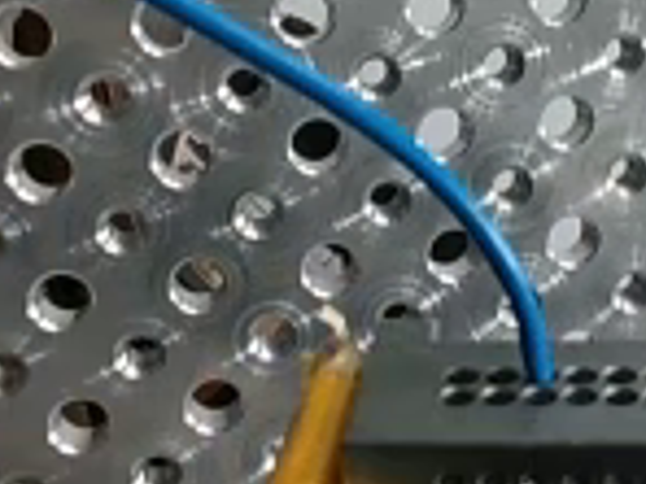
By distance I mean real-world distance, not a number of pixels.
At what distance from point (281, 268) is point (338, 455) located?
84mm

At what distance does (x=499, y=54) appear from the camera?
0.682 feet

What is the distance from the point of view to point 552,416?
12.2 centimetres

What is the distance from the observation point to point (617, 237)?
0.704 ft

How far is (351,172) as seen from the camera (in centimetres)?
20.9

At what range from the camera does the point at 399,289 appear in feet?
0.70

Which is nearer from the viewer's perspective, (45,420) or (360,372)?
(360,372)

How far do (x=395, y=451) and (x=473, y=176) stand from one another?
9.5cm

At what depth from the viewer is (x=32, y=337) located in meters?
0.21

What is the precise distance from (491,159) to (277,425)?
0.06 m

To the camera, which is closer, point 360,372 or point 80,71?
point 360,372

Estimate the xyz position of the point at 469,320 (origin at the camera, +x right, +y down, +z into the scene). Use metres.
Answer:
(0.024, 0.013, 0.216)

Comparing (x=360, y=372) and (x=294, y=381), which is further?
(x=294, y=381)

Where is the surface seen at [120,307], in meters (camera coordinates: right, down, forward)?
(-0.030, 0.010, 0.211)

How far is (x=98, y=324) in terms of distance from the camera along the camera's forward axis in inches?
8.33

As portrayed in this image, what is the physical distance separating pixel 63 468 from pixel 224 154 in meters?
0.06

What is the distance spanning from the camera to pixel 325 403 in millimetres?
135

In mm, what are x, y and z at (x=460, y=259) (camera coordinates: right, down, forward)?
(22, 3, 215)

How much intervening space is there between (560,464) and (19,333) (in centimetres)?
11.3

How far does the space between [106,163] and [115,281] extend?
0.02m

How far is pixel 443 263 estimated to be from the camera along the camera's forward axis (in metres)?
0.22
